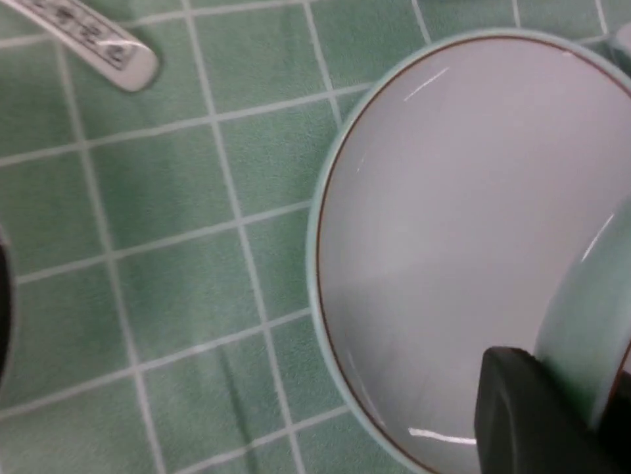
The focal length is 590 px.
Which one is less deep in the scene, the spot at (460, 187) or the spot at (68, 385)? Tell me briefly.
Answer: The spot at (68, 385), by the look of it.
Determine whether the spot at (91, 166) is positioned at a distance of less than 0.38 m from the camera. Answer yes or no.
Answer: Yes
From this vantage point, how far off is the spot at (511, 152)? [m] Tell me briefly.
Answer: Maybe 0.241 m.
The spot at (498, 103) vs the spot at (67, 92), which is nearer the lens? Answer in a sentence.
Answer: The spot at (67, 92) sits closer.
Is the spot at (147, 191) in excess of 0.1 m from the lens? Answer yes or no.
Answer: Yes
